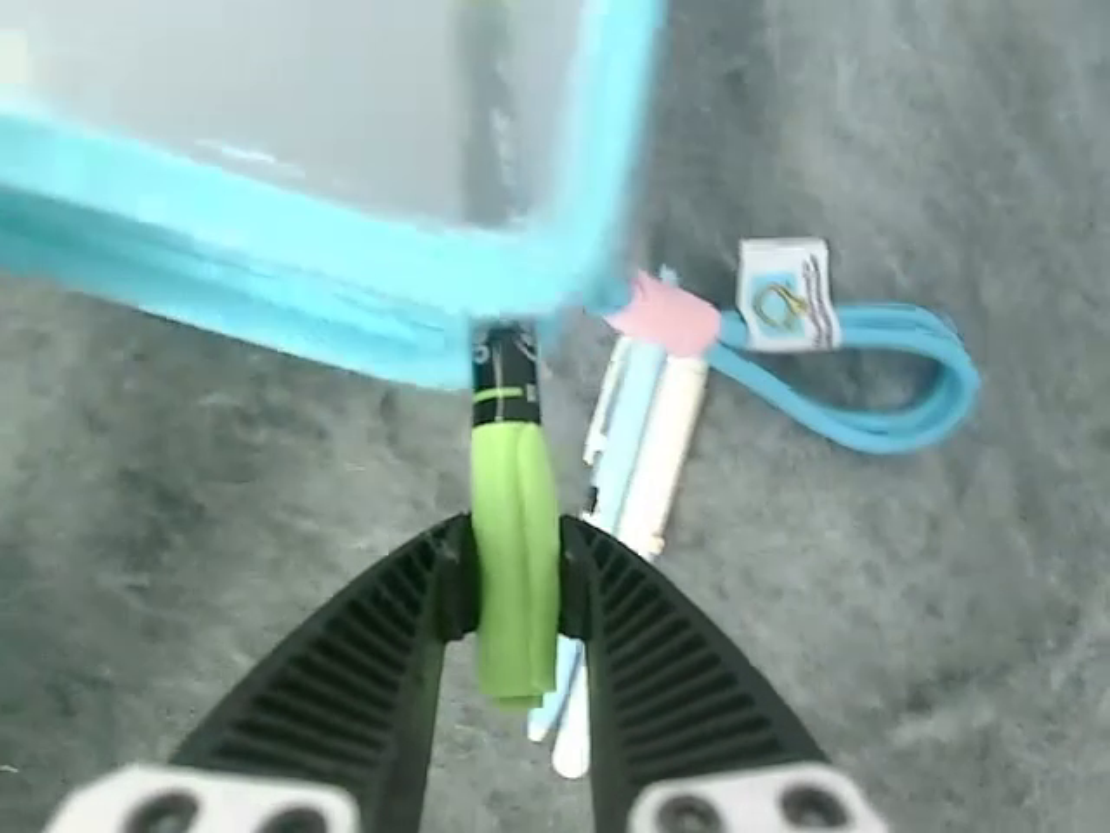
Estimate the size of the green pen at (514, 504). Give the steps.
Actual span ≈ 6.4 cm
Opposite edges: (509, 321), (521, 706)
Span in pixels = √((521 − 509)² + (706 − 321)²) = 385 px
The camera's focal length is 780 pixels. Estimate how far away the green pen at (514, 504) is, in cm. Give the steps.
Depth = focal length × actual span ÷ span in pixels = 780 × 6.4 ÷ 385 = 13.0 cm
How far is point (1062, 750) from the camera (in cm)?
24.9
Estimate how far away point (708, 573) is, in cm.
23.9
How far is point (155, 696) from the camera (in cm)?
24.0
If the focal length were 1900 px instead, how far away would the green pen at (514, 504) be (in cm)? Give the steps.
Depth = focal length × actual span ÷ span in pixels = 1900 × 6.4 ÷ 385 = 31.6 cm
